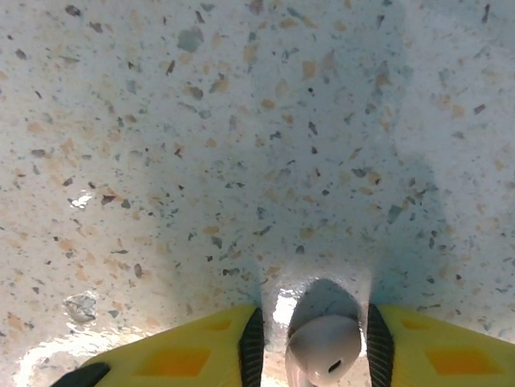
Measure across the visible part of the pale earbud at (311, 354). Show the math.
Physical size: about 1.4 cm
Opposite edges: (291, 338), (339, 377)
Apparent size = sqrt((339 - 291)^2 + (377 - 338)^2) = 62 px
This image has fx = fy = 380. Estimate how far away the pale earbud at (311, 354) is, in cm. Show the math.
Depth = focal length * physical size / apparent size = 380 * 1.4 / 62 = 8.6 cm
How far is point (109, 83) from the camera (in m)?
0.075
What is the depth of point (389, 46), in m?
0.071
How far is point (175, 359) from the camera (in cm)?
6.9
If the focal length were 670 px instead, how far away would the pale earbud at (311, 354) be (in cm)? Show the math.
Depth = focal length * physical size / apparent size = 670 * 1.4 / 62 = 15.1 cm
